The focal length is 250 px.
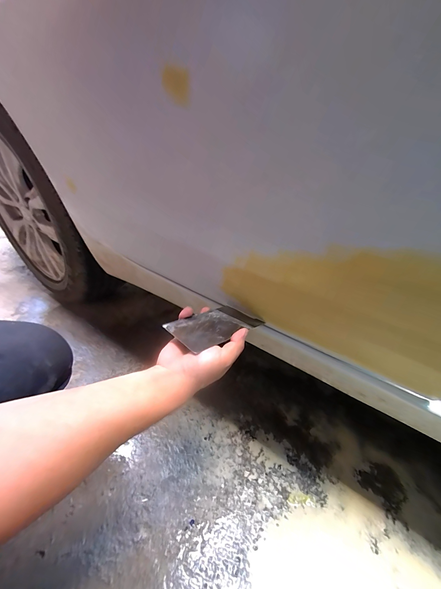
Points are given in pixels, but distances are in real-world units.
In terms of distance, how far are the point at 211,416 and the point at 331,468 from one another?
280 millimetres

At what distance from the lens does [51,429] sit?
0.207 m

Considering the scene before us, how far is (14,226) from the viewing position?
97.6cm

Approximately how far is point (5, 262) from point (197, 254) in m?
1.364

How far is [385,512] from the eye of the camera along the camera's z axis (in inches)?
15.64

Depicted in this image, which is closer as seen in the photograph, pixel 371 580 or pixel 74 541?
pixel 371 580

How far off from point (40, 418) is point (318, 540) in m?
0.476

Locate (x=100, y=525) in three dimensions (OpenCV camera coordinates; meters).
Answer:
(-0.208, 0.403, 0.398)

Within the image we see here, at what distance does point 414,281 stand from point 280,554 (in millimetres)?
463

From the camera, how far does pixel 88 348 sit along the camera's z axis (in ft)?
2.558

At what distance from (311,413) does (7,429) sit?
1.888 feet

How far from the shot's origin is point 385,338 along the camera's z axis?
263 millimetres

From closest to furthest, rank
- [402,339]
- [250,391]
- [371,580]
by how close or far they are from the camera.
[402,339], [371,580], [250,391]

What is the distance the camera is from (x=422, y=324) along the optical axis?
233mm

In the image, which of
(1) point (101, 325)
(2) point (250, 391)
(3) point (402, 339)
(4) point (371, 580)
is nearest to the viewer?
(3) point (402, 339)

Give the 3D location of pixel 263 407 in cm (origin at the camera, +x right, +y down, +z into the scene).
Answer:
(10.9, 28.7, 58.9)

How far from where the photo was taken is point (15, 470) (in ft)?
0.588

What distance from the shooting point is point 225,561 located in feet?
1.145

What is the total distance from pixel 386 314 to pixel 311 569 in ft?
1.401

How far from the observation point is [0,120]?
659 mm

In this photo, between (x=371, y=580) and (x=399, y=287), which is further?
(x=371, y=580)

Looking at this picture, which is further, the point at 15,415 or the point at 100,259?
the point at 100,259

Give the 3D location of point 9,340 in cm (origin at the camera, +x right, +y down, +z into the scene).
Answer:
(-29.8, 7.0, 36.6)
